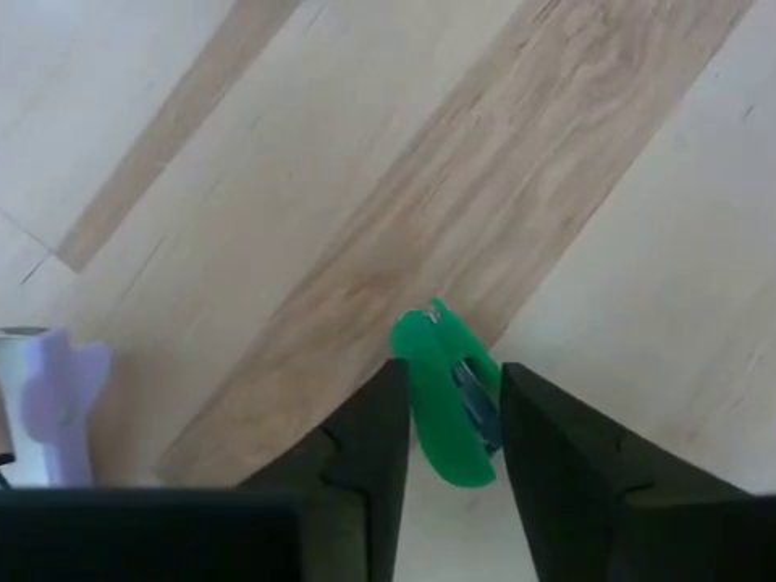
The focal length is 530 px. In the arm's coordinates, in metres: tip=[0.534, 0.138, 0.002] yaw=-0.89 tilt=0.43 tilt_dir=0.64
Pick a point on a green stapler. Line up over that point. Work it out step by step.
Green stapler: pixel (442, 401)
Going straight down, the gripper lands at: (456, 382)
Error right in the image ≈ -0.003 m
Error up in the image ≈ -0.004 m
Image right, in the arm's axes = (cos(yaw), sin(yaw)) = (cos(-0.89), sin(-0.89)) = (0.629, -0.777)
Image up, in the arm's axes = (-sin(yaw), cos(yaw)) = (0.777, 0.629)
Move = error right * image right + error up * image up = -0.003 * (0.629, -0.777) + (-0.004) * (0.777, 0.629) = (-0.005, 0.000) m
Goal = tip + move = (0.534, 0.138) + (-0.005, 0.000) = (0.529, 0.138) m
Distance to move = sqrt((-0.005)^2 + 0.000^2) = 0.005 m
Already lined up (within 0.02 m)? 0.005 < 0.02, so yes
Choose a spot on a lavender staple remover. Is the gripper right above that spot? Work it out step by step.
Lavender staple remover: pixel (10, 398)
Going straight down, the gripper lands at: (456, 382)
Error right in the image ≈ -0.091 m
Error up in the image ≈ -0.002 m
Image right, in the arm's axes = (cos(yaw), sin(yaw)) = (cos(-0.89), sin(-0.89)) = (0.629, -0.777)
Image up, in the arm's axes = (-sin(yaw), cos(yaw)) = (0.777, 0.629)
Move = error right * image right + error up * image up = -0.091 * (0.629, -0.777) + (-0.002) * (0.777, 0.629) = (-0.059, 0.069) m
Goal = tip + move = (0.534, 0.138) + (-0.059, 0.069) = (0.475, 0.207) m
Distance to move = sqrt((-0.059)^2 + 0.069^2) = 0.091 m
Lined up (within 0.02 m)? 0.091 >= 0.02, so no
